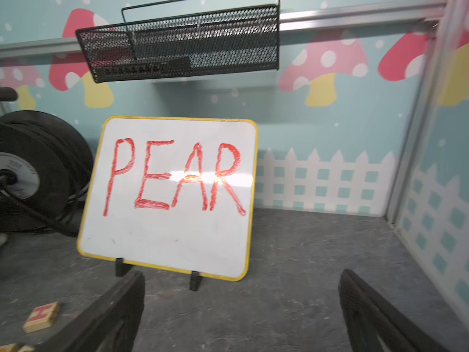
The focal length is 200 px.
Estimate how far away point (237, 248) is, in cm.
35.7
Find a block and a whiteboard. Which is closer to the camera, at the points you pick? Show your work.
Block: at (40, 320), depth ≈ 30.2 cm
Whiteboard: at (190, 235), depth ≈ 37.4 cm
Comparison: 30.2 < 37.4
Closer: block
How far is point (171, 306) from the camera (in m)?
0.329
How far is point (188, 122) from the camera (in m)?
0.419
